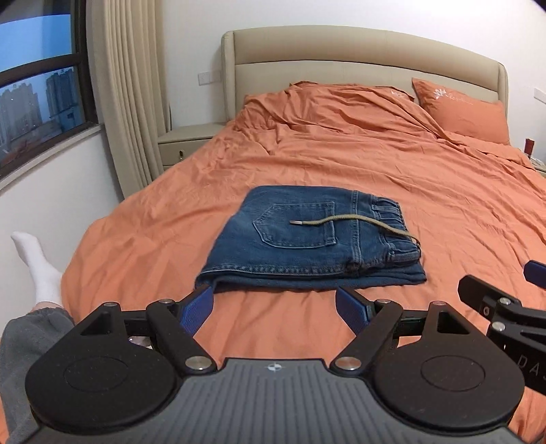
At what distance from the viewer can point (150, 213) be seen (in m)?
0.513

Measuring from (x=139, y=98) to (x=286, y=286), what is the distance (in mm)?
1455

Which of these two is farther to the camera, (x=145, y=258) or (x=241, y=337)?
(x=145, y=258)

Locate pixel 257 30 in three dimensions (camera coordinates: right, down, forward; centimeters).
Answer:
(-9.5, -121.3, 128.0)

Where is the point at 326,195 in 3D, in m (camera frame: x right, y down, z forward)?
(0.107, -0.052, 0.502)

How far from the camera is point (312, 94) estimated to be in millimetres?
1153

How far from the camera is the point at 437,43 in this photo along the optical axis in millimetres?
1064

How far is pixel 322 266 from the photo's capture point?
1.139 feet

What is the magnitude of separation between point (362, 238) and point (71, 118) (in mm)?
1648

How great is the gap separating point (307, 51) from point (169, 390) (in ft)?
5.479

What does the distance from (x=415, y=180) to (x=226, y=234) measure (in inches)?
21.34

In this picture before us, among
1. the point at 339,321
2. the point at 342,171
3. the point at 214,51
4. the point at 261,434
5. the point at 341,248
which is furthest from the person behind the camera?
the point at 214,51

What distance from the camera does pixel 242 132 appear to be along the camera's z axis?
3.770ft

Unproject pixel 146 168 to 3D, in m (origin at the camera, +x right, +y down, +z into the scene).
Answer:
(-0.774, -0.329, 1.404)

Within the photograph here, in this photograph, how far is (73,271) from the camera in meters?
0.360

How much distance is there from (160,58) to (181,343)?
6.497 feet

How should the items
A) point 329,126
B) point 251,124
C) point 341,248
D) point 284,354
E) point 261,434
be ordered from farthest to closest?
point 251,124 → point 329,126 → point 341,248 → point 284,354 → point 261,434

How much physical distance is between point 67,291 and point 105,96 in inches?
46.41

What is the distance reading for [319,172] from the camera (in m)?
0.674

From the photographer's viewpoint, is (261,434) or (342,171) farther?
(342,171)

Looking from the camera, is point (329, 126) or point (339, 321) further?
point (329, 126)

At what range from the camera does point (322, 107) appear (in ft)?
3.645

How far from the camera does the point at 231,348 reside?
10.46 inches
